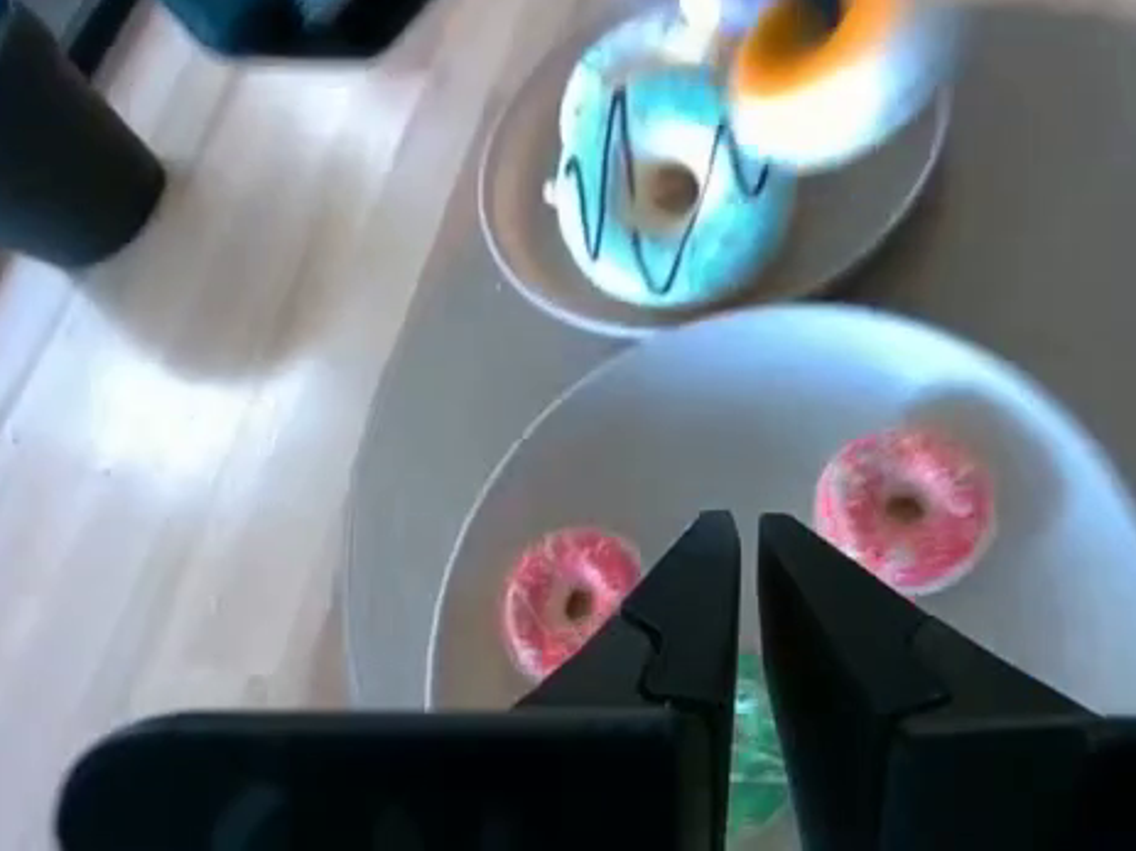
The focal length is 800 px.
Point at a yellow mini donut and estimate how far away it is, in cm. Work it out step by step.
Location: (830, 89)
Endpoints: (733, 129), (931, 10)
Size in pixels = √((931 - 733)² + (129 - 10)²) = 231 px
Physical size ≈ 4.2 cm
Distance from the camera = focal length · physical size / size in pixels = 800 · 4.2 / 231 = 14.5 cm
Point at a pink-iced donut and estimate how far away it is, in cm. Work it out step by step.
Location: (906, 499)
Endpoints: (839, 452), (977, 555)
Size in pixels = √((977 - 839)² + (555 - 452)²) = 172 px
Physical size ≈ 4.7 cm
Distance from the camera = focal length · physical size / size in pixels = 800 · 4.7 / 172 = 21.9 cm
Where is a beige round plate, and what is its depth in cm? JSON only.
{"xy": [852, 202], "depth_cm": 29.3}
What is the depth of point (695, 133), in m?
0.27
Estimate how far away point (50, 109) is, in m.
0.37
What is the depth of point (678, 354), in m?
0.26
